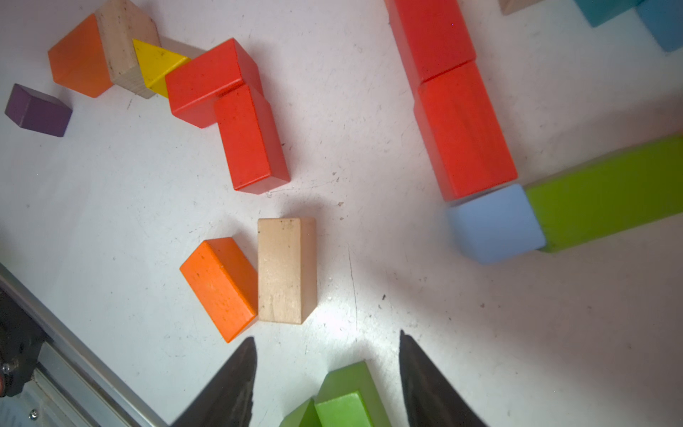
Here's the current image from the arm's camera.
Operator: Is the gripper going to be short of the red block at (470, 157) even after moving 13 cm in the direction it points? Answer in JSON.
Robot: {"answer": false}
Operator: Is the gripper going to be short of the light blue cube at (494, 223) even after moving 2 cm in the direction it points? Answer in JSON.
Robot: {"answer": true}
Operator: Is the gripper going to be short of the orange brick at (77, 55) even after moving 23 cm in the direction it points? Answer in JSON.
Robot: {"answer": false}
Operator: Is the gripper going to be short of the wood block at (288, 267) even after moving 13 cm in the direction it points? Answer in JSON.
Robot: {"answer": false}
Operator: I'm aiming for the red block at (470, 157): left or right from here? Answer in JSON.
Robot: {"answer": "right"}
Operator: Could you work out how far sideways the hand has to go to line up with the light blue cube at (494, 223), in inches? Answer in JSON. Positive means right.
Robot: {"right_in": 3.1}
